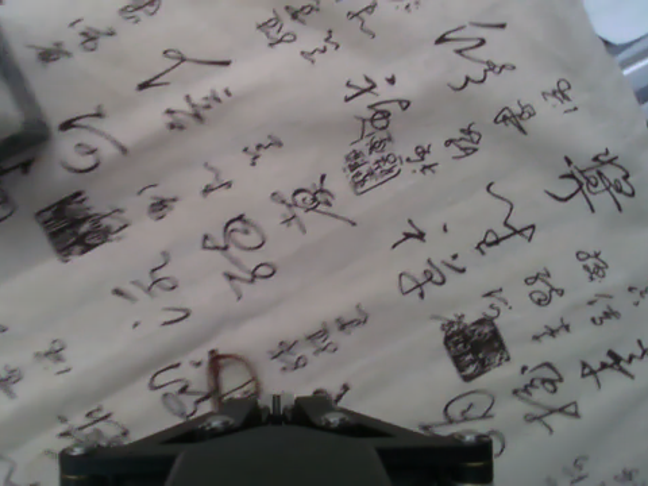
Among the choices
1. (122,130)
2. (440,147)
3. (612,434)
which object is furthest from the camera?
(612,434)

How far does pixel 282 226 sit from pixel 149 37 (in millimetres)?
121

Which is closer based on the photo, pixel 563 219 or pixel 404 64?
pixel 404 64

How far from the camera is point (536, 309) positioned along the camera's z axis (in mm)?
350

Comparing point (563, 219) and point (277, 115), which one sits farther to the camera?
point (563, 219)

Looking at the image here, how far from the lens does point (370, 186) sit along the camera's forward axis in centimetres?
33.5

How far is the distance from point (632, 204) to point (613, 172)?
0.02 meters

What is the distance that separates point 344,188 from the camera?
0.33m

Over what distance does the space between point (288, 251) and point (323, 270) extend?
0.02 metres

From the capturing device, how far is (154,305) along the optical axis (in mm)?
327

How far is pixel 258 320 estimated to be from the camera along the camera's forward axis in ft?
1.09

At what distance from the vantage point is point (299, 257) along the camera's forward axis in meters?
0.33

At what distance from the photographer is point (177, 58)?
1.038 feet

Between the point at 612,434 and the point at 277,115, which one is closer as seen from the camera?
the point at 277,115

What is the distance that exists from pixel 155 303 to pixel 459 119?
192mm

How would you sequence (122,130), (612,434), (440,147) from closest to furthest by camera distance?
(122,130)
(440,147)
(612,434)

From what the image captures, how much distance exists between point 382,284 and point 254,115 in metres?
0.12

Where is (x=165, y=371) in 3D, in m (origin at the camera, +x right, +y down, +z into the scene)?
(-0.087, 0.071, 0.330)

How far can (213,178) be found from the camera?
324mm

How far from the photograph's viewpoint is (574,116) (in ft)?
1.12

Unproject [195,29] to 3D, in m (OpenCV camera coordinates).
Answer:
(-0.068, -0.112, 0.316)

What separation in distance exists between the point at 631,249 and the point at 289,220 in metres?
0.19

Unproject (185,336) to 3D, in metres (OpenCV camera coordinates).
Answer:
(-0.076, 0.051, 0.330)
